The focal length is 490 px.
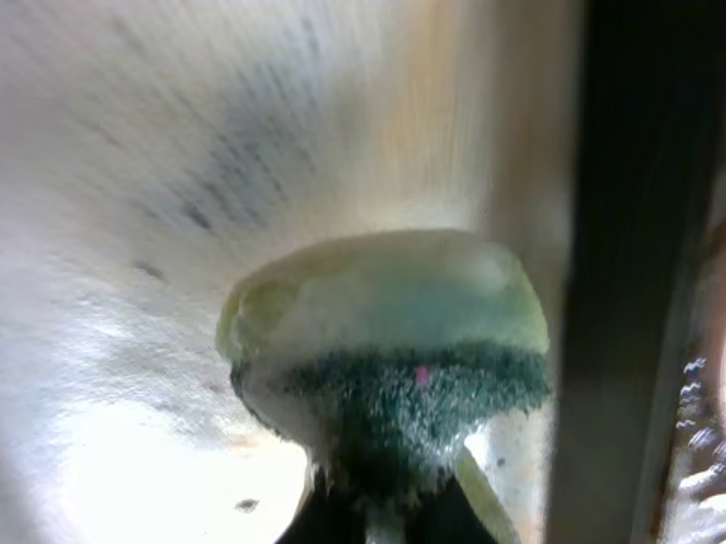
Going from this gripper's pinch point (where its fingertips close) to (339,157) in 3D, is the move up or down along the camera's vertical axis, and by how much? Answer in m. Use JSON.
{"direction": "up", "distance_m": 0.059}

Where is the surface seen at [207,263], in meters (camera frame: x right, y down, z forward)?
(-0.036, -0.002, 0.116)

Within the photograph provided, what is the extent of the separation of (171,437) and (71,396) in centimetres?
2.7

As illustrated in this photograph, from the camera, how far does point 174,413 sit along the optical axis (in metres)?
0.133

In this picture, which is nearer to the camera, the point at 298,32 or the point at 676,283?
the point at 298,32

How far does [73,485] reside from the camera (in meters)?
0.141

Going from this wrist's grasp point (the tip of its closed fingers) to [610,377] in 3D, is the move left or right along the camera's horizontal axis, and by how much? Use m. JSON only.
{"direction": "right", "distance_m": 0.066}

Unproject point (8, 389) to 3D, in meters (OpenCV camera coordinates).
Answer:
(-0.089, 0.029, 0.128)

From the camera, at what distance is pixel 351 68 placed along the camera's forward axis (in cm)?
10.0

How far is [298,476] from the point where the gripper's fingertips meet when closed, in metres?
0.060

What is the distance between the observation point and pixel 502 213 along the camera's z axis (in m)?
0.114

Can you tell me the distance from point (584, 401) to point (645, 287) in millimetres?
37

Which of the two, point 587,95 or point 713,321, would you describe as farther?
point 713,321

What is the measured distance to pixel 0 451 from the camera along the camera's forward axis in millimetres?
135

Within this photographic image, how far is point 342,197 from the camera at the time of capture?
111 mm

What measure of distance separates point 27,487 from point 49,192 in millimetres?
88

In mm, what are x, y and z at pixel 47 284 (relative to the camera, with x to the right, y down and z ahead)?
(-72, 3, 117)

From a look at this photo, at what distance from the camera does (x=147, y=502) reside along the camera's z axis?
145mm

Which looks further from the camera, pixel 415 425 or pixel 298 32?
pixel 298 32

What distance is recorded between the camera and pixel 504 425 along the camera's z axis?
139 millimetres

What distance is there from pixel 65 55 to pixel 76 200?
29mm

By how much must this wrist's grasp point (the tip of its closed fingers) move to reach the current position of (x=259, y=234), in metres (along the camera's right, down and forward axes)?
(-0.028, -0.042, 0.019)

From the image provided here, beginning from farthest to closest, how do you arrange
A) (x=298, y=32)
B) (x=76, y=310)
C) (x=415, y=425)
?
(x=76, y=310) → (x=298, y=32) → (x=415, y=425)

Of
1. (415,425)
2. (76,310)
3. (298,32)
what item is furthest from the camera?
(76,310)

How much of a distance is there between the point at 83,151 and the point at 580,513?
0.172 meters

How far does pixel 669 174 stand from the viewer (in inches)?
4.41

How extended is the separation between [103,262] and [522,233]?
9.8cm
